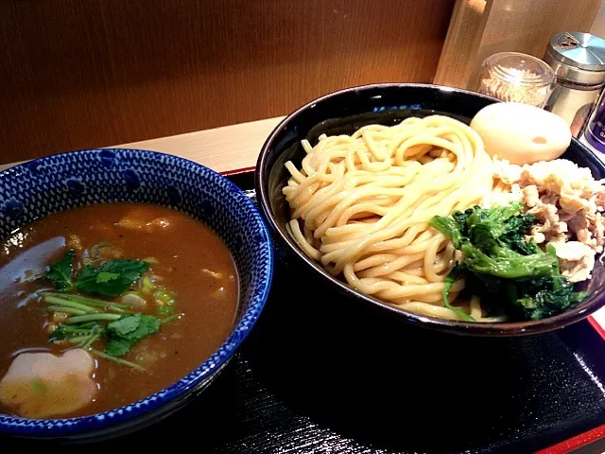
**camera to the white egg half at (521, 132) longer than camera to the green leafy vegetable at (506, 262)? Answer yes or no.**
yes

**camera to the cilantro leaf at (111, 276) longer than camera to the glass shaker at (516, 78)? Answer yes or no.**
no

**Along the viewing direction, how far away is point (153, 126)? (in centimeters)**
around 60.5 cm

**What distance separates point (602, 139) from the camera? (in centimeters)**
around 59.8 cm

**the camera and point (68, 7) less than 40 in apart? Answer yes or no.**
yes

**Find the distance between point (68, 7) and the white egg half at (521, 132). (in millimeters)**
around 283 mm

